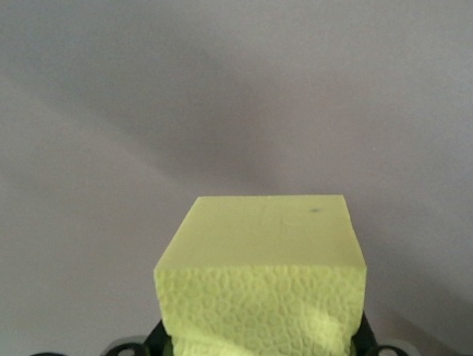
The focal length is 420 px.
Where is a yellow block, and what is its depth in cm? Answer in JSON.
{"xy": [261, 275], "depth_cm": 12.0}
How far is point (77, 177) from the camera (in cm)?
29.7
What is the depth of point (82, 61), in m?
0.27
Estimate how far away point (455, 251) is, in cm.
28.4
